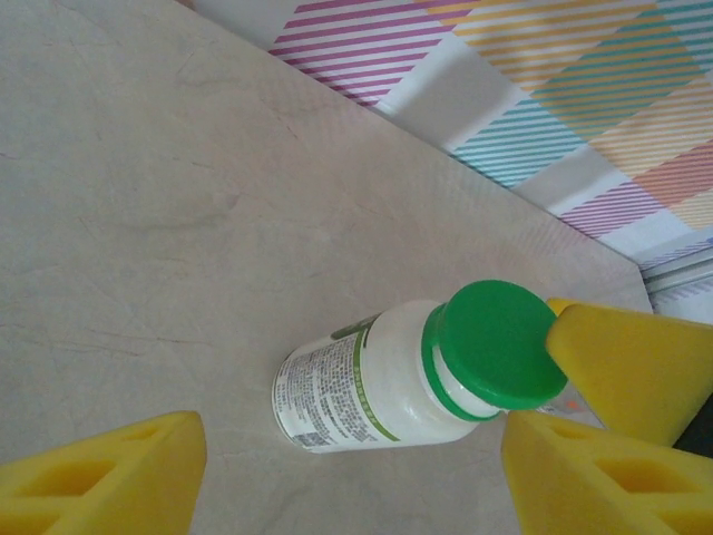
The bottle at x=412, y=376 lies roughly 46 mm from the fingertips.
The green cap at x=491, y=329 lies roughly 55 mm from the fingertips.
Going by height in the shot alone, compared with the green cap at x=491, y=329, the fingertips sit lower.
